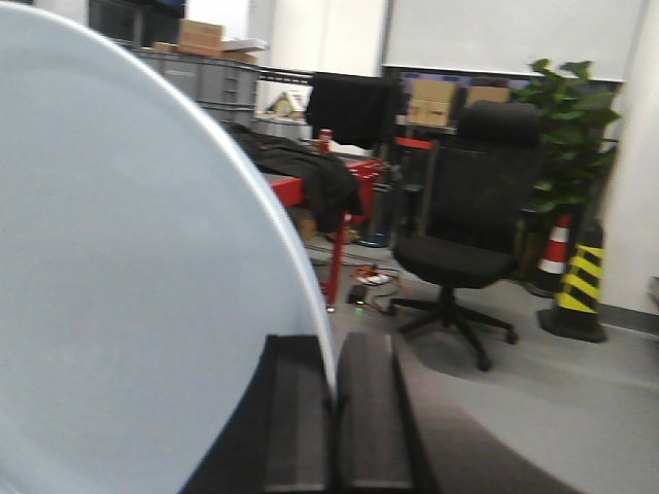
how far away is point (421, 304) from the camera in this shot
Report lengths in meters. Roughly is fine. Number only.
2.63

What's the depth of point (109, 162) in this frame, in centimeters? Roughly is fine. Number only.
14

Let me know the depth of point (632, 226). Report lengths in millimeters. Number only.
2738

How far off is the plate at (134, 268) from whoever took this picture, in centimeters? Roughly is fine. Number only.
15

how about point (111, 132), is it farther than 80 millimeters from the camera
yes

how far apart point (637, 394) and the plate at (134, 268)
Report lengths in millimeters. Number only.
2508

